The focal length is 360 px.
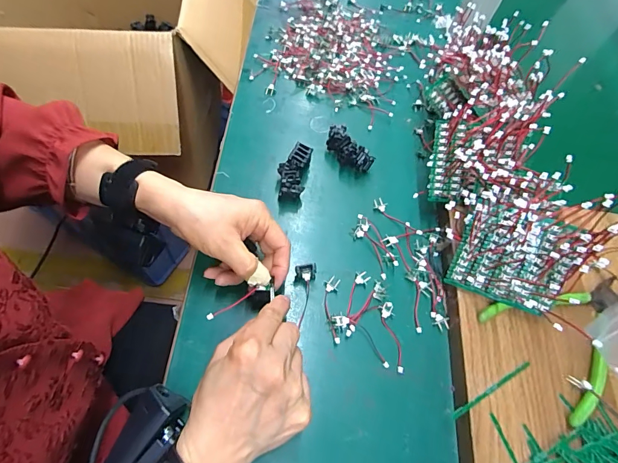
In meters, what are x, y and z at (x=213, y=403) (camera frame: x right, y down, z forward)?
(-0.065, 0.117, 0.243)

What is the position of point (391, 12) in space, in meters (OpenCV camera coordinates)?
(0.133, -0.354, 0.601)

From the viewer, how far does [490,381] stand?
1.040 ft

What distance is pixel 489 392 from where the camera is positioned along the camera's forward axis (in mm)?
313

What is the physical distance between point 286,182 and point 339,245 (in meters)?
0.09

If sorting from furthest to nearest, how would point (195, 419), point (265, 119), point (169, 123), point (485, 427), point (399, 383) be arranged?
point (169, 123) → point (265, 119) → point (399, 383) → point (485, 427) → point (195, 419)

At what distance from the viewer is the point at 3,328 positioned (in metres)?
0.21

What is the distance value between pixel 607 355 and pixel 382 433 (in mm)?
190

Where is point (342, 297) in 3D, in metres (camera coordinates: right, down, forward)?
(0.032, 0.066, 0.366)

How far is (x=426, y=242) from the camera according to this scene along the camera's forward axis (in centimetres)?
40.1

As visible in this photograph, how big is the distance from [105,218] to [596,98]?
4.102 feet

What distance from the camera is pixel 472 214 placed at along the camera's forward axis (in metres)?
0.33

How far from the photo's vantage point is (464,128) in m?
0.38

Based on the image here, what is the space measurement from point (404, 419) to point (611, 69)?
924mm

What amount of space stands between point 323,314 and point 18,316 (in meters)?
0.24

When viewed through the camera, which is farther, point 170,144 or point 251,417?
point 170,144

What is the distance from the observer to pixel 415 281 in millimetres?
378

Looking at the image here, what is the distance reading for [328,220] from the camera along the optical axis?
1.339 ft

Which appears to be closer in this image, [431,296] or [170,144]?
[431,296]

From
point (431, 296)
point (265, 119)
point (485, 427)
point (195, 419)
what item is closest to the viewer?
point (195, 419)

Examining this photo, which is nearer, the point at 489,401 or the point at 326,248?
the point at 489,401

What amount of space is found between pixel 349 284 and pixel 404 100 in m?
0.28

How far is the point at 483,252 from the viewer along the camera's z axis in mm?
337
